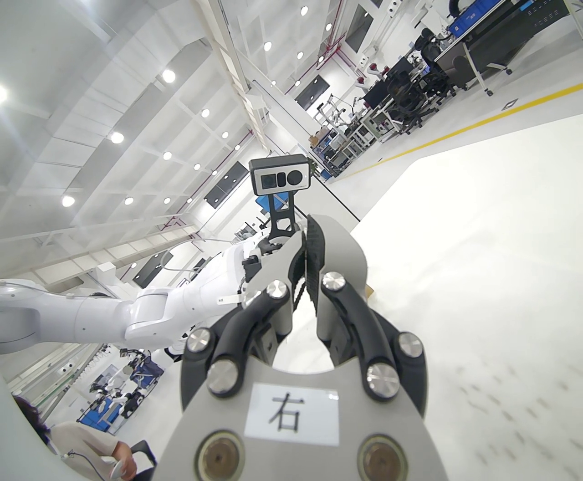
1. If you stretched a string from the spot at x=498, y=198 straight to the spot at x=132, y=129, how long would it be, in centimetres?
488.5cm
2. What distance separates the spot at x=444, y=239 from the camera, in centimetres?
31.9cm
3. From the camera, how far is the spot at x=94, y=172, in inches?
140.6in
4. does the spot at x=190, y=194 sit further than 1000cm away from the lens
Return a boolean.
false
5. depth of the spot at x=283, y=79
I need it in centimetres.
622.5cm
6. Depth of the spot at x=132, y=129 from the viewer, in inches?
141.2in
